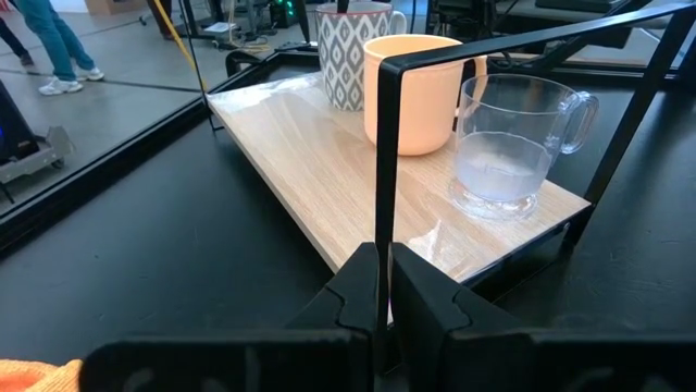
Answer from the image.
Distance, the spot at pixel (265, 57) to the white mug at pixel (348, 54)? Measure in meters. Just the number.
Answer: 0.407
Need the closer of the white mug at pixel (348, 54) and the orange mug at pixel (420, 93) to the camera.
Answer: orange mug
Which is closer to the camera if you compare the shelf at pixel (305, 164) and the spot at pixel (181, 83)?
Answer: shelf at pixel (305, 164)
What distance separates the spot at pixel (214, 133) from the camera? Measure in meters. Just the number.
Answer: 0.501
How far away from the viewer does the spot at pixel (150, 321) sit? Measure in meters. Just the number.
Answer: 0.257
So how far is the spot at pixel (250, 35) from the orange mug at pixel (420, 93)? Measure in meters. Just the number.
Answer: 5.226
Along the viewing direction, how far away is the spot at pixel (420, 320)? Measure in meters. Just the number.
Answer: 0.073
